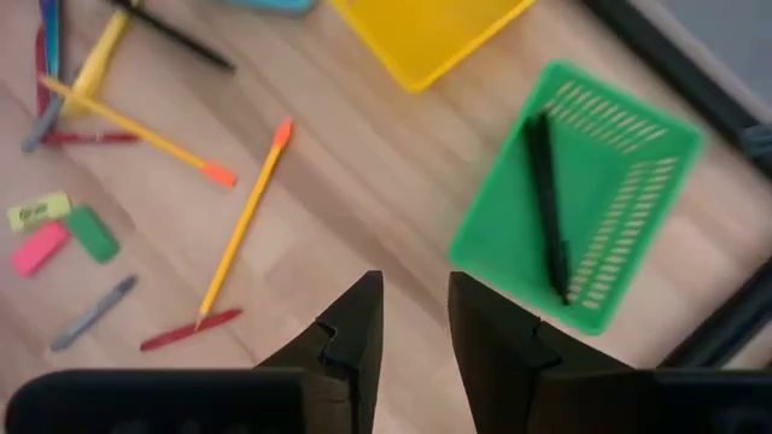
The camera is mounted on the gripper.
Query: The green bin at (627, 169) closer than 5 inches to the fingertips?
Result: no
